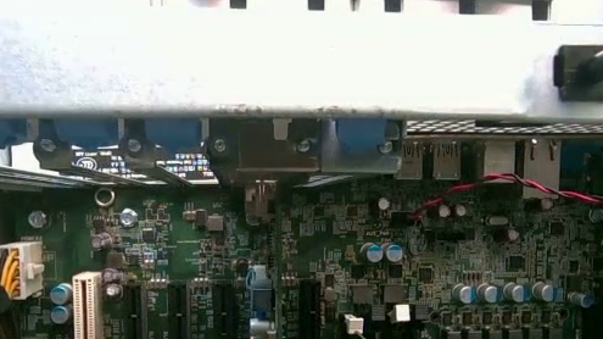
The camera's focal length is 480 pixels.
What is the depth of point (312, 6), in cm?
24.4
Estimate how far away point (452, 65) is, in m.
0.077
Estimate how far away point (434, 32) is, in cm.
7.7
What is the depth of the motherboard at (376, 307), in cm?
23.5
